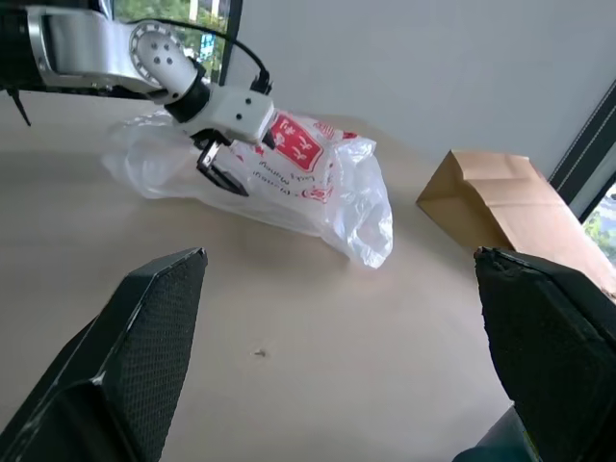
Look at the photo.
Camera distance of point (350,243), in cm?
It's about 38.0 centimetres away.
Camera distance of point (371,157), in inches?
17.7 inches, roughly.
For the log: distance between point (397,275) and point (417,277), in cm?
About 2.2 centimetres apart.
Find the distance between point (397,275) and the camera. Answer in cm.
Approximately 37.6 centimetres.
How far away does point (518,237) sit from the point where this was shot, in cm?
The depth is 44.2 centimetres.
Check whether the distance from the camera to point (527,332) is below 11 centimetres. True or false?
true
